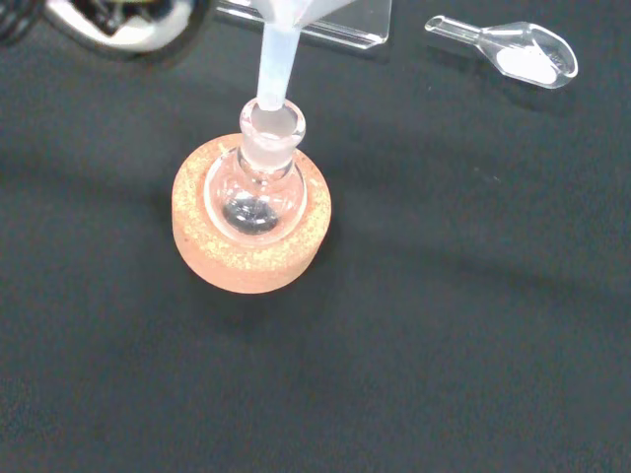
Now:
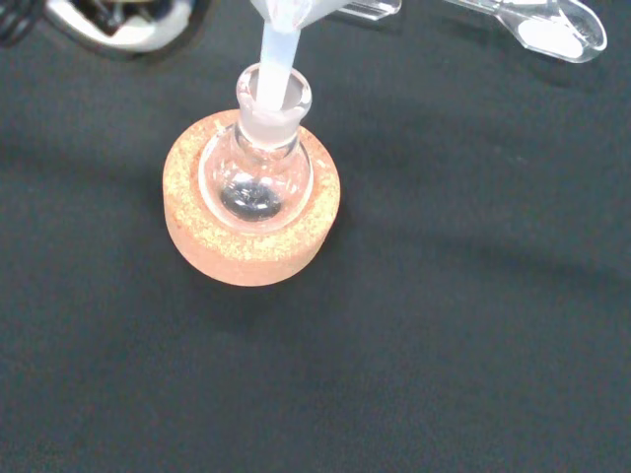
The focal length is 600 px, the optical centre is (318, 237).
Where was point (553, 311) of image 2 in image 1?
[524, 318]
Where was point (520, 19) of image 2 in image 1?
[497, 48]
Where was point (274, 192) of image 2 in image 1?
[272, 208]
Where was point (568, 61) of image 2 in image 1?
[542, 87]
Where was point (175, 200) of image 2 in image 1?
[182, 216]
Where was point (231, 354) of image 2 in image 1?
[232, 355]
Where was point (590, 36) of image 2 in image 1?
[562, 64]
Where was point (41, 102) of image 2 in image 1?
[59, 125]
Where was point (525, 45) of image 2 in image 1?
[502, 72]
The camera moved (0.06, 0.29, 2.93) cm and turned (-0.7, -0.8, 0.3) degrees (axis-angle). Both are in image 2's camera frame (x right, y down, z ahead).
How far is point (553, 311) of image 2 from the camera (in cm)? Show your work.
Match in image 1: (524, 318)
Lens distortion: small
Without the rotation = (524, 318) rotated by (0.7, 0.8, -0.3) degrees = (533, 310)
Parallax in x = 533 - 553 = -20 px
Pixels from centre = 533 - 318 = 215 px
Depth = (focal length × move right - pixels from centre × move ahead) / parallax = (600 × 0.06 - 215 × 2.93) / (-20) = (36 - 629.95) / (-20) = -593.95 / (-20) = 29.7 cm
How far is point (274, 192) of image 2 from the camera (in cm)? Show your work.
Match in image 1: (272, 208)
Lens distortion: small
Without the rotation = (272, 208) rotated by (0.7, 0.8, -0.3) degrees = (280, 201)
Parallax in y = 201 - 192 = 9 px, too small to triangulate
Estimated depth ≈ 25.6 cm
